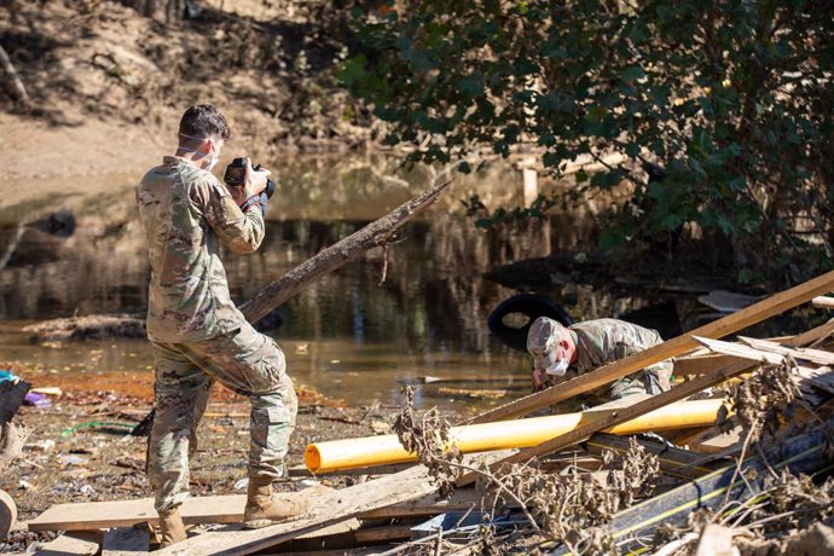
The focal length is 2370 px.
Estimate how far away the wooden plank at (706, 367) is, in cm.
1271.1
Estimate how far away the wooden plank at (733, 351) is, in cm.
888.3
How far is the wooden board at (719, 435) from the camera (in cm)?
1006.8
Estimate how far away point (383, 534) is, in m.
9.88
